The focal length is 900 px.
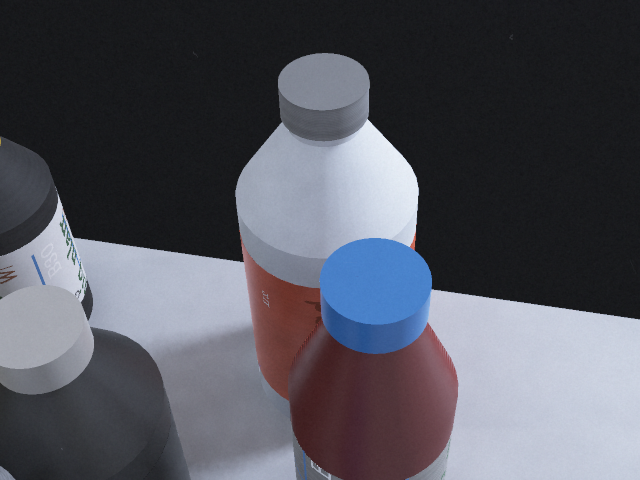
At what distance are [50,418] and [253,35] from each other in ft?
1.89

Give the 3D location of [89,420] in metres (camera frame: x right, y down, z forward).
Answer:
(-0.069, 0.054, 0.269)

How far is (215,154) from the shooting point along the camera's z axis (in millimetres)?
911

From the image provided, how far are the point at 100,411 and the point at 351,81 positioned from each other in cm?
13.0

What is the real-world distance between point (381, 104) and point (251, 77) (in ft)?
0.40

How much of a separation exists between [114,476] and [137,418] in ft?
0.06

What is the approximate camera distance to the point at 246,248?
0.34m

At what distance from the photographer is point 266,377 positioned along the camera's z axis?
1.287 ft

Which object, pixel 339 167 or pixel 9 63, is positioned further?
pixel 9 63

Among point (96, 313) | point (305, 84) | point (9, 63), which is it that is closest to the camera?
point (305, 84)

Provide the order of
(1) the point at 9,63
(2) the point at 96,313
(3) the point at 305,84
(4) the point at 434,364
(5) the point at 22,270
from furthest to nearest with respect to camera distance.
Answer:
(1) the point at 9,63 > (2) the point at 96,313 > (5) the point at 22,270 > (3) the point at 305,84 > (4) the point at 434,364

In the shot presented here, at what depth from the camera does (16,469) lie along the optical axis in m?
0.27

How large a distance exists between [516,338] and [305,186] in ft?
0.55

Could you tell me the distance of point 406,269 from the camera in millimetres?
243

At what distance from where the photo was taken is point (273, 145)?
313 mm

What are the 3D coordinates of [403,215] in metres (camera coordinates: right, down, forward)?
(0.029, -0.009, 0.318)

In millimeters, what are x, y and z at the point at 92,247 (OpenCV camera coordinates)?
(-119, 4, 471)

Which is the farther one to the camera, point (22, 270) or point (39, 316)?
point (22, 270)

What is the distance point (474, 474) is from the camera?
379 millimetres

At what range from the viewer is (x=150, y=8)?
0.79 meters

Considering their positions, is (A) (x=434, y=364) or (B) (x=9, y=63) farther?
(B) (x=9, y=63)

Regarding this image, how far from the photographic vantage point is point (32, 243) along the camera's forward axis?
37.8 centimetres

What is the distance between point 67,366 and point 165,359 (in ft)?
0.55
